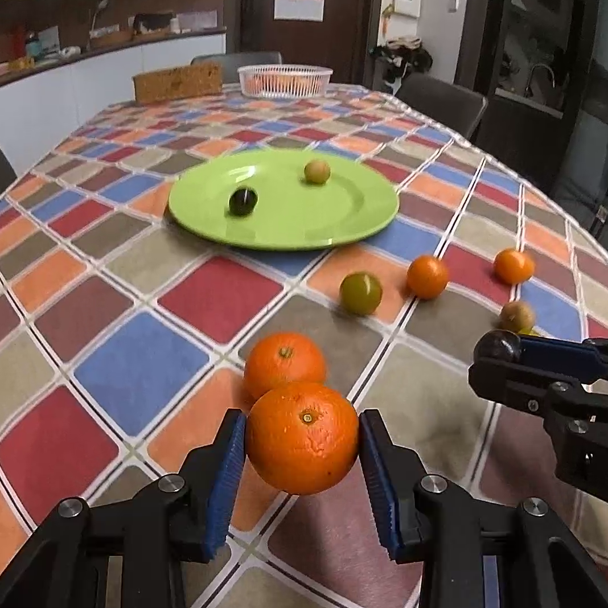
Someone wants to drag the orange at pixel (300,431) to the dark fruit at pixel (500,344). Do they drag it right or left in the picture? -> right
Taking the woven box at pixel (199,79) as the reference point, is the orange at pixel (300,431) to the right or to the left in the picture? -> right
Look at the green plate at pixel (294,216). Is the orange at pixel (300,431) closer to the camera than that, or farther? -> closer
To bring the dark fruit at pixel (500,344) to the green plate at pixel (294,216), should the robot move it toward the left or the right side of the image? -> left
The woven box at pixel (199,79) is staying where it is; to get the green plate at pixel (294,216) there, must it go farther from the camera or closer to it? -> farther
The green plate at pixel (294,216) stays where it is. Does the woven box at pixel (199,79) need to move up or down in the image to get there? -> down
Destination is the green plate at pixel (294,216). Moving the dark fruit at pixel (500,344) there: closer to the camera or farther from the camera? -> farther
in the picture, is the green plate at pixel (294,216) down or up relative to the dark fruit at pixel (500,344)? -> up
